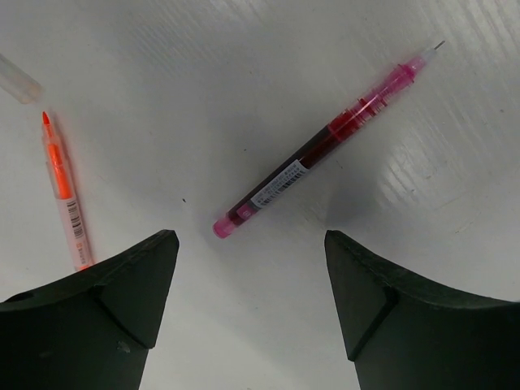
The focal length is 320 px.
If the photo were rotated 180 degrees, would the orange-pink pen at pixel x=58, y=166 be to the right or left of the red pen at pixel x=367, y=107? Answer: Right.
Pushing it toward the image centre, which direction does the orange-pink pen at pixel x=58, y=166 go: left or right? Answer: Right.
